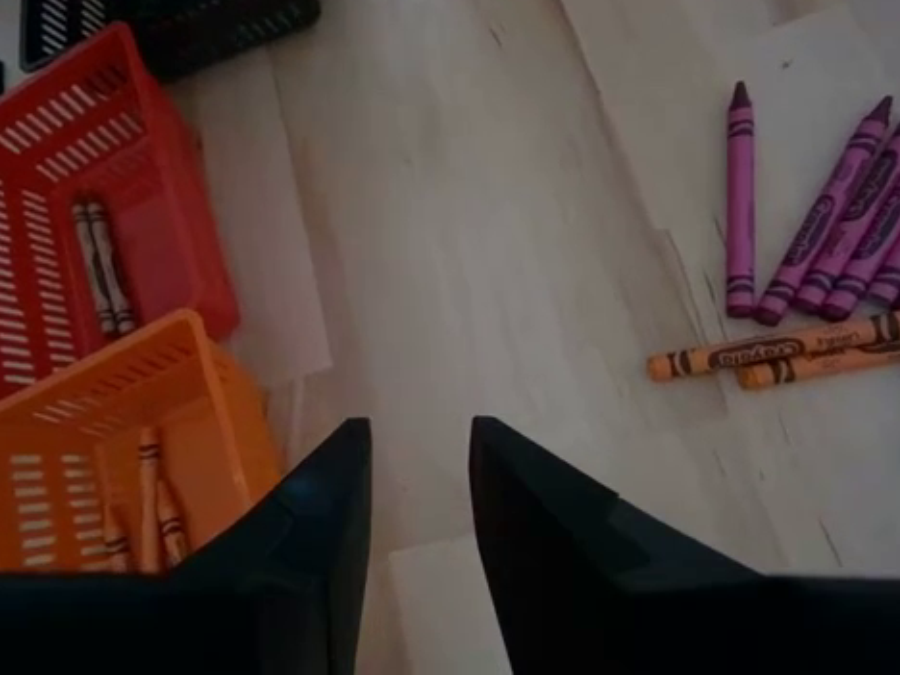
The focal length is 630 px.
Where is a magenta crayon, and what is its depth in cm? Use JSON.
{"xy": [860, 152], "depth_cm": 21.8}
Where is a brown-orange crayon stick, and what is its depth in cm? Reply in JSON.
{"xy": [899, 325], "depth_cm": 19.8}
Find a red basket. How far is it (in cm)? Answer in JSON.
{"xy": [85, 133], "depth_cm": 32.0}
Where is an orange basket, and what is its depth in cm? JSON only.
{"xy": [56, 435], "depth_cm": 27.4}
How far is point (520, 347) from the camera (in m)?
0.25
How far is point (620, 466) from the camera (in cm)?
22.6
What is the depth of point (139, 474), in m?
0.28
